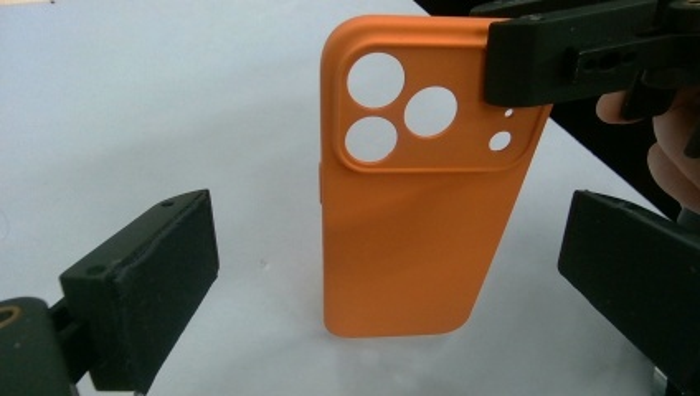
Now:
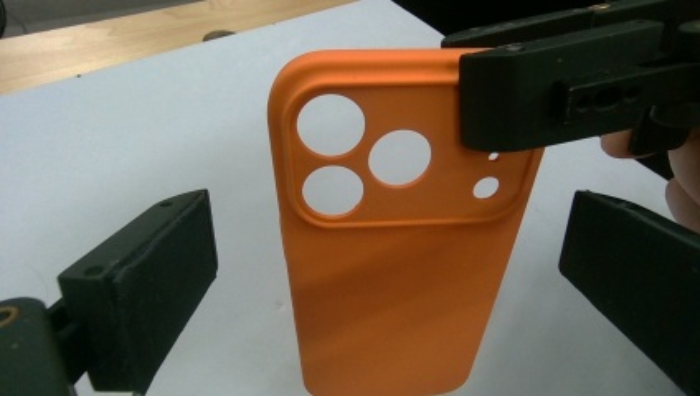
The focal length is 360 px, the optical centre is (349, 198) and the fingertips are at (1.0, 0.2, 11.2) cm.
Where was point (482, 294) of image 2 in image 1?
[488, 239]
